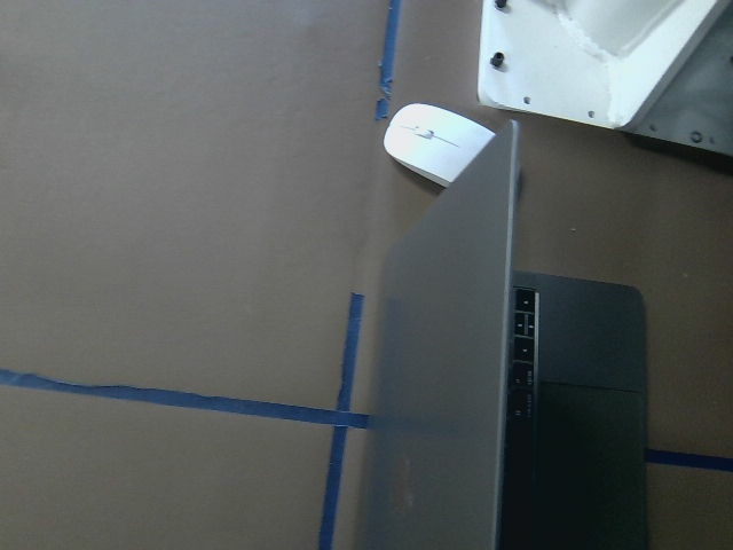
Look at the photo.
Q1. Which is more close to camera, the spot at (558, 171) or the spot at (206, 273)?
A1. spot at (206, 273)

Q2. I'm wondering how far the spot at (70, 260) is from the spot at (107, 295). (in centimetres) No need to be exact. Just the number.
A2. 4

Q3. Is the spot at (107, 295) less than 50 cm out from the lens? (Y/N)
A3. Y.

Q4. What depth does the camera see the spot at (235, 297) at in centimetres? No need to be exact. Just the number.
A4. 38

Q5. Length of the straight line joining the spot at (25, 89) and the spot at (281, 266) in centimetres? No need to be exact. Just the number.
A5. 23

Q6. Can you tell how far the spot at (25, 89) is from the camera in centimetres? No need to be exact. Just the number.
A6. 39

Q7. How far is the spot at (70, 260) from where the picture was taken in centimetres? No need to be exact. Just the number.
A7. 37

Q8. Work out how far the spot at (281, 266) is from the camera's viewpoint. (in centimetres) No need to be exact. Just the number.
A8. 39

